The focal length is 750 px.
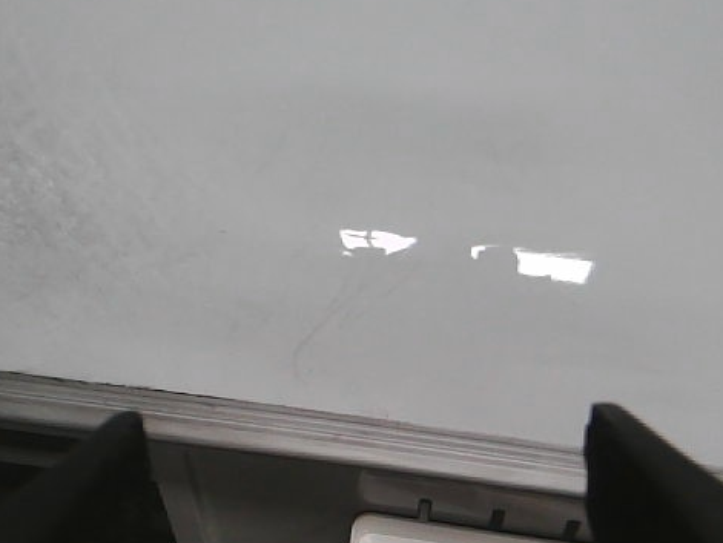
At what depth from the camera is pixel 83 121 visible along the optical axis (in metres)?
0.302

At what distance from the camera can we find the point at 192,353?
30.8cm

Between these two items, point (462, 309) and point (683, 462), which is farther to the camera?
point (462, 309)

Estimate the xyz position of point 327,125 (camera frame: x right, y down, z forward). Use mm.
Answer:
(-13, -56, 288)

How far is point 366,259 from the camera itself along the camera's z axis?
0.294 metres

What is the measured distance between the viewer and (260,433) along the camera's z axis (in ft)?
0.994

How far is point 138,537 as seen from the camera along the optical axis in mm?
105

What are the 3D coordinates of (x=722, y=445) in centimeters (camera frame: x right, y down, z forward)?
(13.7, 6.6, 28.8)

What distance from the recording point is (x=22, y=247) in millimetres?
311

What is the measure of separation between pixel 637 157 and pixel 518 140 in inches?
1.71

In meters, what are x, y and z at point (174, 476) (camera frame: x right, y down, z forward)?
(-0.101, 0.111, 0.412)

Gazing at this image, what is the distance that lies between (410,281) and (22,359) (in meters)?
0.165

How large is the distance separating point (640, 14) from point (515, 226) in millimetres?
87

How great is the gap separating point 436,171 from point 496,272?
1.78 inches

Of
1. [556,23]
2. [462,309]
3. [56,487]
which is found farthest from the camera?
[462,309]

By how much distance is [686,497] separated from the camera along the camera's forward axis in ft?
0.284

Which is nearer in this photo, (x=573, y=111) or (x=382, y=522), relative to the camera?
(x=573, y=111)

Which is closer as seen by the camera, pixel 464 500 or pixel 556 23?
pixel 556 23

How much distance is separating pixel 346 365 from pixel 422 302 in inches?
1.58

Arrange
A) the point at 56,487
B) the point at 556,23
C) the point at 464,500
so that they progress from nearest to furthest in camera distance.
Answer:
the point at 56,487, the point at 556,23, the point at 464,500

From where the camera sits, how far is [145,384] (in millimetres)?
312

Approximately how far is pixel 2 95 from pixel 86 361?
0.368 ft

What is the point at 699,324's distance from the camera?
282mm
